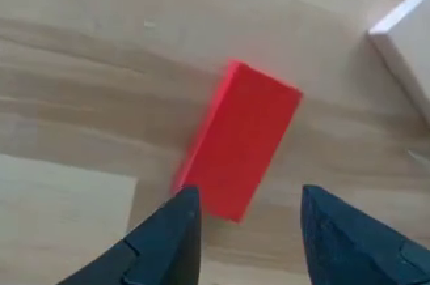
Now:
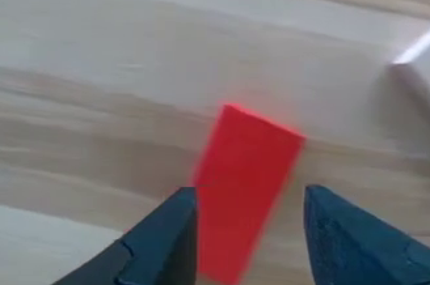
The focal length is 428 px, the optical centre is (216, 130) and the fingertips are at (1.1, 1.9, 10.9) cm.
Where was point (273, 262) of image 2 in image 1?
[271, 202]
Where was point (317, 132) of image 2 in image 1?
[308, 88]
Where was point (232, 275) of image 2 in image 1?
[236, 214]
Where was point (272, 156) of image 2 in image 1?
[275, 110]
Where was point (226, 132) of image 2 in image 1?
[236, 88]
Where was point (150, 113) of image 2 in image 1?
[164, 68]
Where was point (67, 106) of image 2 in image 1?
[83, 60]
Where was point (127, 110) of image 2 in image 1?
[142, 66]
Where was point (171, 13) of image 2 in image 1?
out of view
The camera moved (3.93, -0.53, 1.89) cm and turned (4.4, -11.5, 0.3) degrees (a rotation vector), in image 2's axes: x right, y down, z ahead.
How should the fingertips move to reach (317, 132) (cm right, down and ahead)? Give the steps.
In image 1: (308, 88)
Lens distortion: small
With the camera's turn undone = (308, 88) rotated by (-4.4, 11.5, -0.3) degrees = (402, 119)
Disparity in x = 402 - 317 = 85 px
Pixels from centre = 402 - 216 = 186 px
Depth = (focal length * move right - pixels from centre * move ahead) / disparity = (428 * 3.93 - 186 * 1.89) / 85 = (1682.04 - 351.54) / 85 = 1330.5 / 85 = 15.7 cm
Right of the camera = (x - centre x) * depth / focal length = (317 - 216) * 15.7 / 428 = 3.7 cm
Down from the camera = (y - centre y) * depth / focal length = (132 - 130) * 15.7 / 428 = 0.1 cm
From the fingertips = (right, down, depth) - fingertips = (3.7, 0.1, 15.7) - (1.1, 1.9, 10.9) = (2.6, -1.8, 4.8) cm
If I closed now, would that point be between the fingertips? no
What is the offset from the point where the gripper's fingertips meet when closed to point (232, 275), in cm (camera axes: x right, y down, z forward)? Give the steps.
In image 1: (236, 214)
Lens distortion: small
With the camera's turn undone = (236, 214) rotated by (-4.4, 11.5, -0.3) degrees = (326, 252)
Disparity in x = 326 - 232 = 94 px
Pixels from centre = 326 - 216 = 110 px
Depth = (focal length * move right - pixels from centre * move ahead) / disparity = (428 * 3.93 - 110 * 1.89) / 94 = (1682.04 - 207.9) / 94 = 1474.14 / 94 = 15.7 cm
Right of the camera = (x - centre x) * depth / focal length = (232 - 216) * 15.7 / 428 = 0.6 cm
Down from the camera = (y - centre y) * depth / focal length = (275 - 130) * 15.7 / 428 = 5.3 cm
From the fingertips = (right, down, depth) - fingertips = (0.6, 5.3, 15.7) - (1.1, 1.9, 10.9) = (-0.5, 3.4, 4.8) cm
If I closed now, would that point be between the fingertips? no
